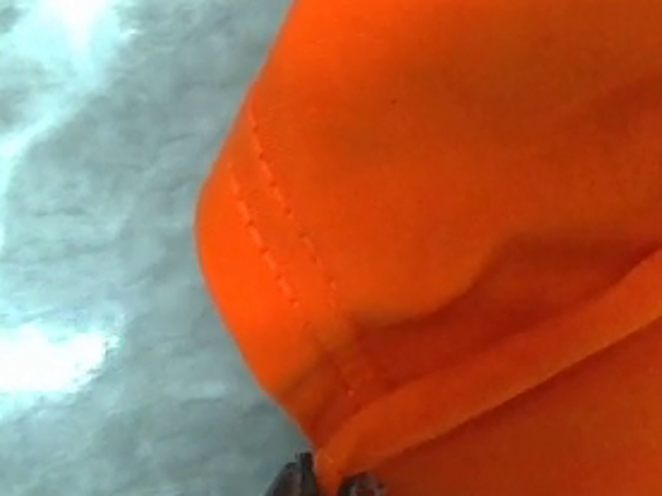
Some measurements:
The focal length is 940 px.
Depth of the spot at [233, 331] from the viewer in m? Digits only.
0.147

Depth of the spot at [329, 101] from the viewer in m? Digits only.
0.138

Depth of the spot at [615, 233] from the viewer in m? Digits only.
0.144

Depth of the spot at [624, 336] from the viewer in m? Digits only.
0.144

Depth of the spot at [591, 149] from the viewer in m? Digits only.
0.141

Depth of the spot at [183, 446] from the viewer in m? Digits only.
0.153

